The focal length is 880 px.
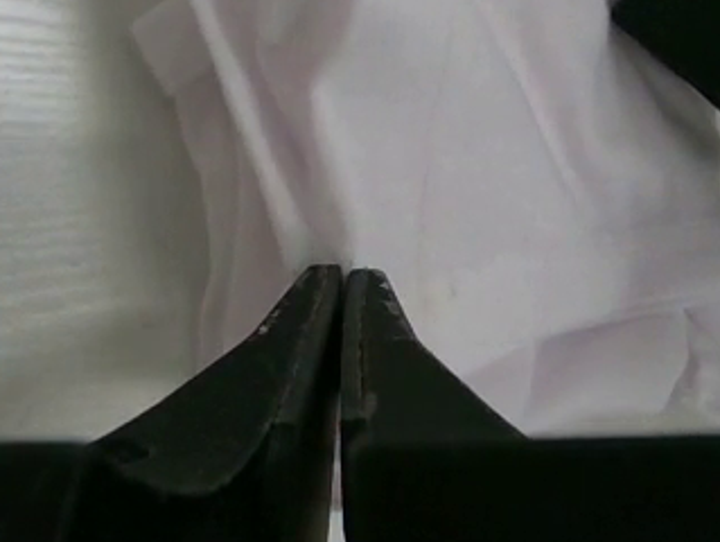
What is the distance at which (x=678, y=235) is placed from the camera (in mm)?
241

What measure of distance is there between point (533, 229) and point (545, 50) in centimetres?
4.4

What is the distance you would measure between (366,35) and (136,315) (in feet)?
0.22

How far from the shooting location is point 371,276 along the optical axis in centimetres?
13.7

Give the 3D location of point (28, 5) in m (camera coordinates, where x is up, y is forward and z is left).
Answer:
(0.046, 0.150, 0.058)

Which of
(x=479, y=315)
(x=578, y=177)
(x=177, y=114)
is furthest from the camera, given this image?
(x=578, y=177)

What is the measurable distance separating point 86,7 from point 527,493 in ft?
0.48

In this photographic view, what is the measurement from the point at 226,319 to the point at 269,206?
0.03 meters

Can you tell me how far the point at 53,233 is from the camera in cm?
15.6

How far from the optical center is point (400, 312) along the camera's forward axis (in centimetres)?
12.0

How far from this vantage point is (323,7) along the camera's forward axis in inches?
5.83

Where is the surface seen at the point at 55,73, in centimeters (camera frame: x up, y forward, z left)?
(3.5, 15.4, 5.4)

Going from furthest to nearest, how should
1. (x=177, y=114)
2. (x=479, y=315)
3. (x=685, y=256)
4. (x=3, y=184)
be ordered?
1. (x=685, y=256)
2. (x=479, y=315)
3. (x=177, y=114)
4. (x=3, y=184)

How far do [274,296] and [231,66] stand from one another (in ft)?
0.14

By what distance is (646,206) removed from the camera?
23.4 centimetres

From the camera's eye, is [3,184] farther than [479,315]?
No

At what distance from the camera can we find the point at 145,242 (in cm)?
16.8

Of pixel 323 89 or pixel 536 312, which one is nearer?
pixel 323 89

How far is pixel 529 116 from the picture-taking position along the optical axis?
203 mm

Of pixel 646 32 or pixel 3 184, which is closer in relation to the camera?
pixel 3 184

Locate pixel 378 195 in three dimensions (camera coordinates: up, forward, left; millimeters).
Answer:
(14, 161, -3)

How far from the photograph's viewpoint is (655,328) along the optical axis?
0.774 ft

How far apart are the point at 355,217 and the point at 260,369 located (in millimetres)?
60
